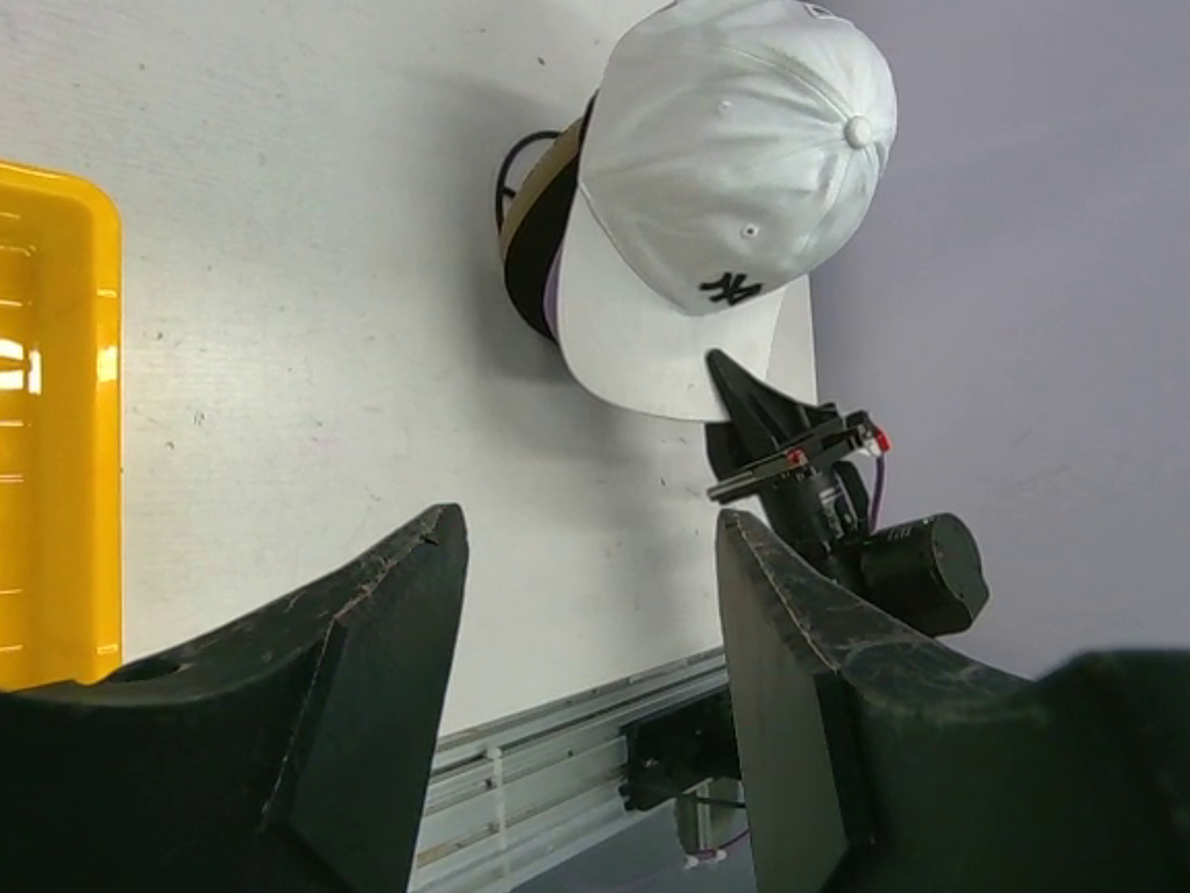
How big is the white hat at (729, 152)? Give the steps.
Physical size: about 25.0 cm
Opposite edges: (618, 403), (797, 1)
Size in the image = sqrt((797 - 618)^2 + (403 - 1)^2) = 440 px
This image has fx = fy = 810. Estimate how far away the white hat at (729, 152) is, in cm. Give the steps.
Depth = focal length * physical size / size in the image = 810 * 25.0 / 440 = 46.0 cm
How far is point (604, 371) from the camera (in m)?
0.510
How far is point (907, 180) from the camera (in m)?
0.876
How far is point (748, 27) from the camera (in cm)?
42.8
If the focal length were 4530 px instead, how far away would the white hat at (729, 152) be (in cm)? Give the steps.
Depth = focal length * physical size / size in the image = 4530 * 25.0 / 440 = 257.4 cm
